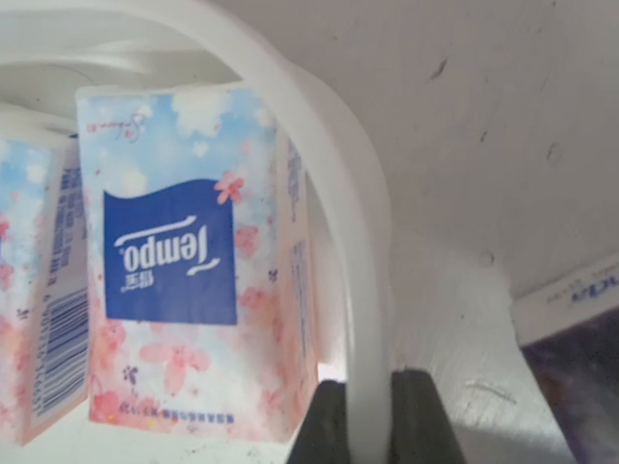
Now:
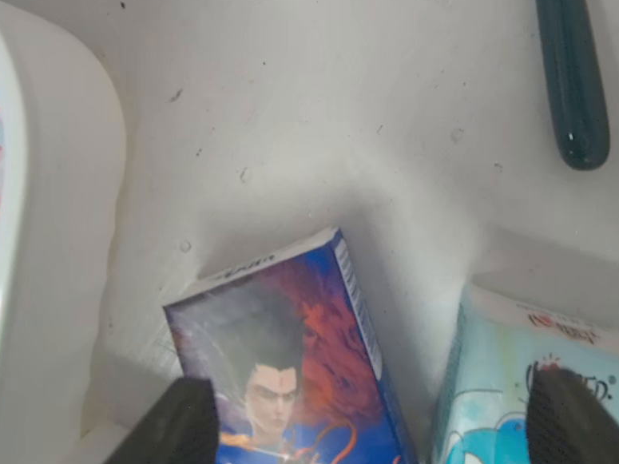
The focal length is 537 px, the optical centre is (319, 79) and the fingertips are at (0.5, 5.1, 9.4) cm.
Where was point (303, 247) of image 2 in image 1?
out of view
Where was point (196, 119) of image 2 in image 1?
[472, 95]
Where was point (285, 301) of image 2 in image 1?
out of view
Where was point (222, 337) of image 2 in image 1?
out of view
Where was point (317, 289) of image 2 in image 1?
out of view
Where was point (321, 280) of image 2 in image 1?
out of view
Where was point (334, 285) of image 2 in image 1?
out of view
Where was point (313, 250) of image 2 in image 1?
out of view
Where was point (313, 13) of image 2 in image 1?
out of view
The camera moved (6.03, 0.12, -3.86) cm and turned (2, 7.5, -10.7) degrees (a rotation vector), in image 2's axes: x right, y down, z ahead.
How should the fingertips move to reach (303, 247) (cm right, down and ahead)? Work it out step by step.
In image 1: out of view, so can't triangulate
Depth by eye ~ 15.6 cm
Right of the camera ~ -0.5 cm
Down from the camera ~ 4.6 cm
From the fingertips = (right, down, depth) - fingertips = (-0.5, 4.6, 15.6) - (0.5, 5.1, 9.4) = (-1.0, -0.5, 6.2) cm
Would closing now pinch that exact spot? no
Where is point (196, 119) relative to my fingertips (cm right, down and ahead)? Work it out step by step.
In image 1: (472, 95)
Lens distortion: small
With the camera's turn undone = (472, 95) rotated by (-2, -7.5, 10.7) degrees = (392, 134)
Parallax in x = 392 - 196 = 196 px
Pixels from centre = 392 - 319 = 73 px
Depth = (focal length * move right - pixels from centre * move ahead) / parallax = (537 * 6.03 - 73 * (-3.86)) / 196 = (3238.11 - (-281.78)) / 196 = 3519.89 / 196 = 18.0 cm
Right of the camera = (x - centre x) * depth / focal length = (196 - 319) * 18.0 / 537 = -4.1 cm
Down from the camera = (y - centre y) * depth / focal length = (119 - 79) * 18.0 / 537 = 1.3 cm
From the fingertips = (right, down, depth) - fingertips = (-4.1, 1.3, 18.0) - (0.5, 5.1, 9.4) = (-4.6, -3.8, 8.6) cm
Would closing now pinch that exact spot? no
